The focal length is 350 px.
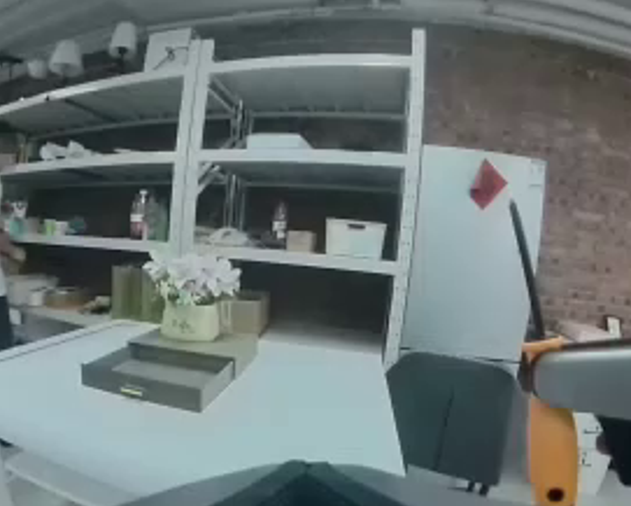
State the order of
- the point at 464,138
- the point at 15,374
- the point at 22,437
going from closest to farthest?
the point at 22,437 < the point at 15,374 < the point at 464,138

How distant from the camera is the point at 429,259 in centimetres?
140.0

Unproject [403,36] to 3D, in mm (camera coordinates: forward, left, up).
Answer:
(2017, -552, 1347)

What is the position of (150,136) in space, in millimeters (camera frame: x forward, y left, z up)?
(2247, 1123, 825)

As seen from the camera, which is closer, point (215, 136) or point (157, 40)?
point (157, 40)

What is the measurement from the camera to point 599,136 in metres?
1.79

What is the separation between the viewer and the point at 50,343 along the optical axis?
0.68 metres

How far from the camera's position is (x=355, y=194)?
2009 mm

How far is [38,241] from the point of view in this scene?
170.9cm

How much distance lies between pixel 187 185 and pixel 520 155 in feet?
5.94

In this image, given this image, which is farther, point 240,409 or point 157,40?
point 157,40

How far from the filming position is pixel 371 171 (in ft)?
4.99

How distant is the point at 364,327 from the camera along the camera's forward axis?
78.60 inches

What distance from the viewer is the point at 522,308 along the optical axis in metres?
1.32

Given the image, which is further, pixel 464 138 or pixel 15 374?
pixel 464 138

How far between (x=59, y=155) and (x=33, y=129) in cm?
87.0

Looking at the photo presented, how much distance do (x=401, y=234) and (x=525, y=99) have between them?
1.36m

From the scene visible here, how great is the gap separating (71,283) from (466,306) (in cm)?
266.0

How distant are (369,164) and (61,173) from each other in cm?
178.2

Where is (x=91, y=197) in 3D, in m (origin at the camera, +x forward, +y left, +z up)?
(2.337, 1.651, 0.451)

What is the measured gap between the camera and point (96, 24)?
92.20 inches

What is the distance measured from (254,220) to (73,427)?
178.8cm

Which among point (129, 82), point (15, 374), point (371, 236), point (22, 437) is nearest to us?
point (22, 437)
